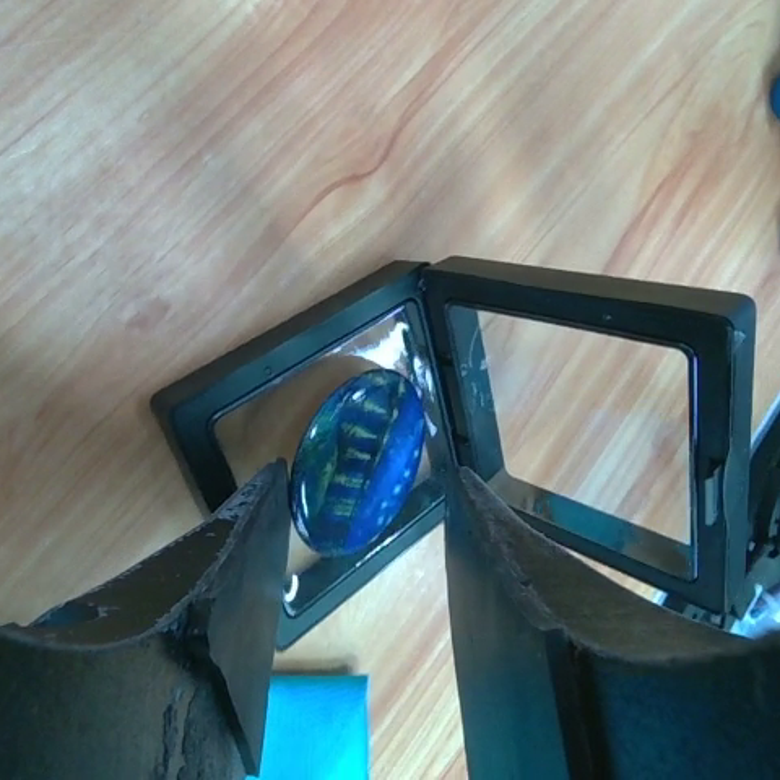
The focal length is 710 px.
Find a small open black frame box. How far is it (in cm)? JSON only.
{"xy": [582, 293], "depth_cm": 12.8}
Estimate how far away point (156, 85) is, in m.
0.121
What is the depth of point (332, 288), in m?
0.157
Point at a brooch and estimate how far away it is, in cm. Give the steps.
Pixel: (361, 463)
Endpoints: (330, 557), (383, 369)
Apparent size = √((383 - 330)² + (557 - 369)²) = 195 px
Actual size ≈ 4.3 cm
Distance from the camera = focal length · actual size / apparent size = 710 · 4.3 / 195 = 15.7 cm
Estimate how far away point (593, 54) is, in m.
0.191
